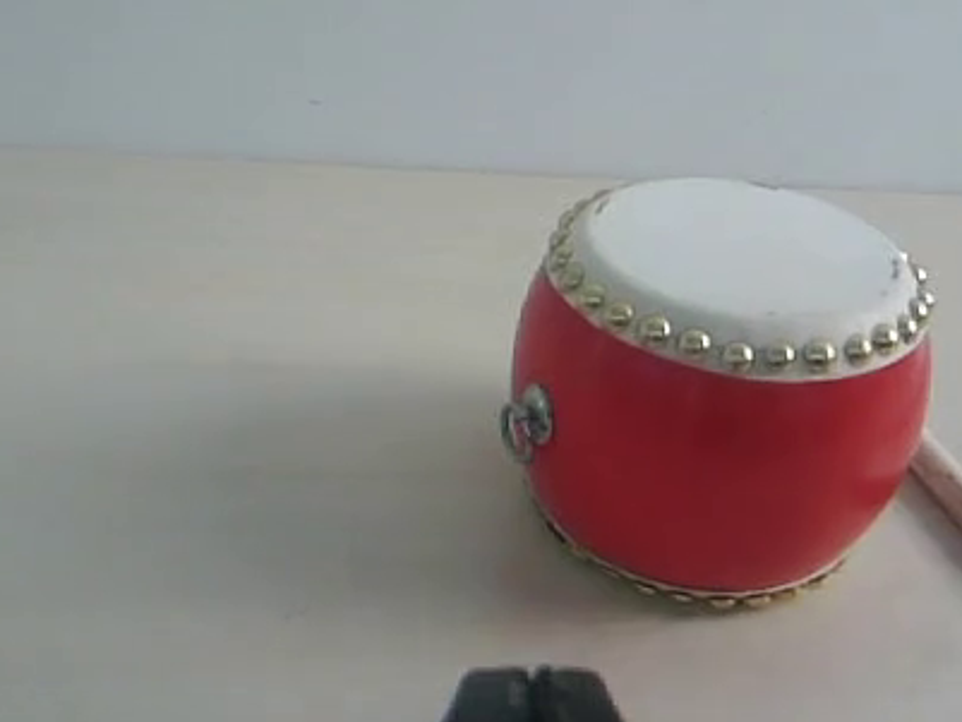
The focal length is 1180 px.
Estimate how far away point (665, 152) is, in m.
0.698
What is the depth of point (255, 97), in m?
0.654
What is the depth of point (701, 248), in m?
0.376
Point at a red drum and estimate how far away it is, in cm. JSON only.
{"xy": [713, 420], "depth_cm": 34.5}
